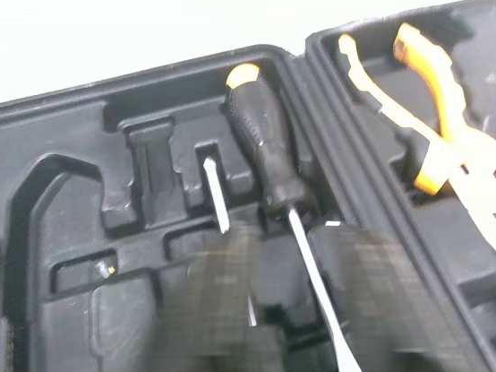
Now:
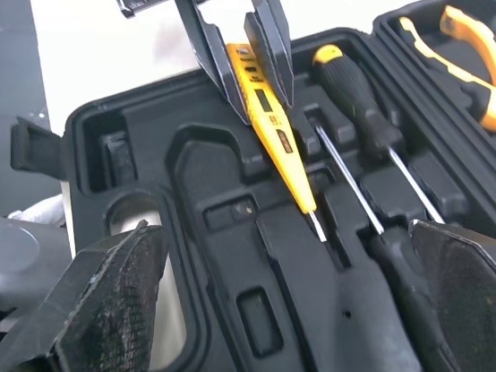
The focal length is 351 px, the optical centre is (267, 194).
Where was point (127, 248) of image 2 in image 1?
on the gripper
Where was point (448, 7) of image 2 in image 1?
[403, 26]
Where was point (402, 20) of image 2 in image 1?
[342, 39]
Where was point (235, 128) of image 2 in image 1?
[107, 163]
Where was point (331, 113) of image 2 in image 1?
[229, 154]
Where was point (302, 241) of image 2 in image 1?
[145, 330]
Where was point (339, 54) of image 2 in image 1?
[254, 78]
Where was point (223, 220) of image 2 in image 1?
[75, 281]
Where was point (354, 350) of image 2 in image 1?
out of view
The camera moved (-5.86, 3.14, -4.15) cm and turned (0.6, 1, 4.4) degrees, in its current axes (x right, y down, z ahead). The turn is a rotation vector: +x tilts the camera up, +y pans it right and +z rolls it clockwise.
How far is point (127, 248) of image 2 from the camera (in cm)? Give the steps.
In image 1: it moves with the camera, so can't triangulate
Depth ≈ 7.6 cm
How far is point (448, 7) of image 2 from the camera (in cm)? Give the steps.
In image 1: (403, 26)
Lens distortion: small
Corrected for the turn = (403, 26) rotated by (-0.6, -1, -4.4) degrees = (382, 22)
Disparity in x = 382 - 448 = -66 px
Pixels from centre = 382 - 267 = 115 px
Depth = (focal length * move right - pixels from centre * move ahead) / disparity = (351 * (-5.86) - 115 * (-4.15)) / (-66) = (-2056.86 - (-477.25)) / (-66) = -1579.61 / (-66) = 23.9 cm
